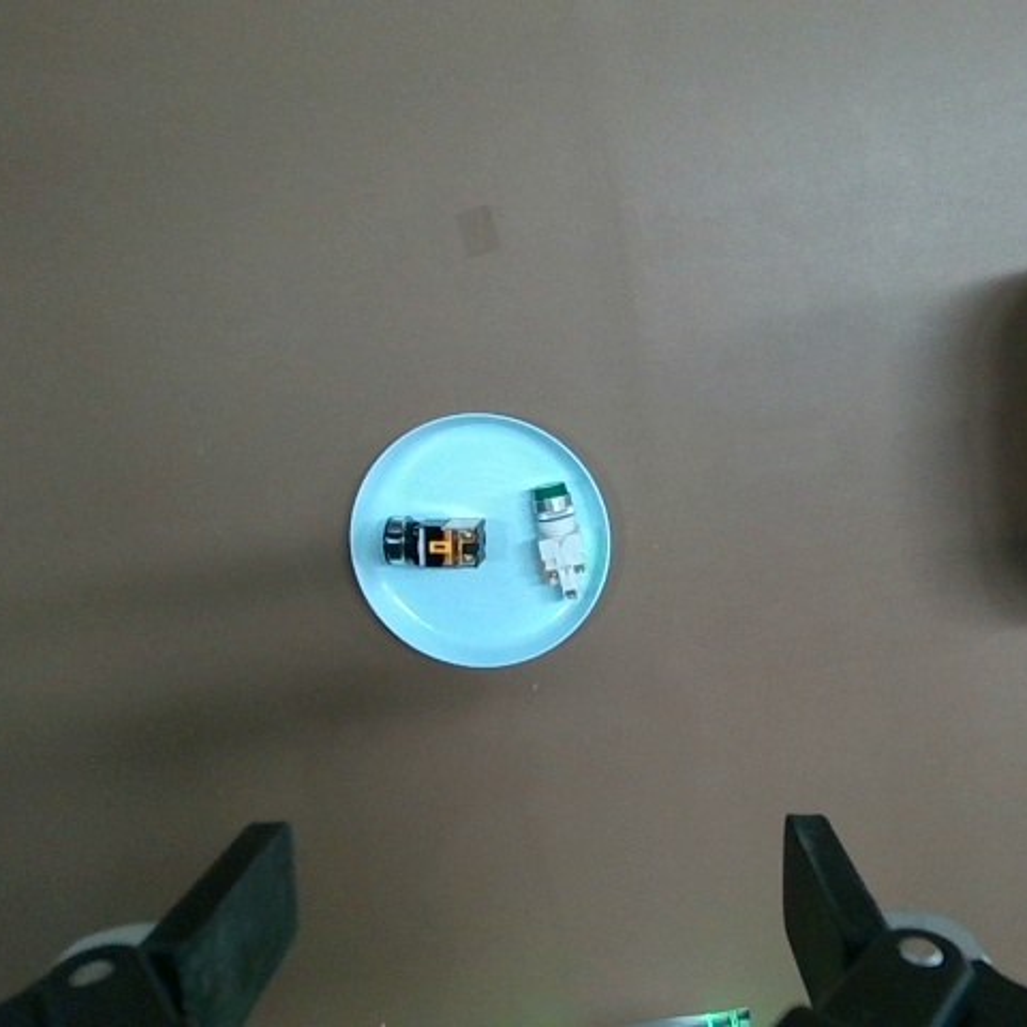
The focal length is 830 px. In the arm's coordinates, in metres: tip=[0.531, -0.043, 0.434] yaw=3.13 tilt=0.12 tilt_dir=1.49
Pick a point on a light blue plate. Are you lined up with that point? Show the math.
Light blue plate: at (465, 465)
Where the gripper would land: (588, 485)
Error right in the image ≈ -0.087 m
Error up in the image ≈ 0.014 m
Image right, in the arm's axes = (cos(yaw), sin(yaw)) = (cos(3.13), sin(3.13)) = (-1.000, 0.012)
Image up, in the arm's axes = (-sin(yaw), cos(yaw)) = (-0.012, -1.000)
Move = error right × image right + error up × image up = -0.087 × (-1.000, 0.012) + 0.014 × (-0.012, -1.000) = (0.087, -0.015) m
Target = tip + move = (0.531, -0.043) + (0.087, -0.015) = (0.618, -0.058) m
Distance to move = √(0.087² + (-0.015)²) = 0.088 m
Lined up (within 0.02 m)? 0.088 ≥ 0.02, so no
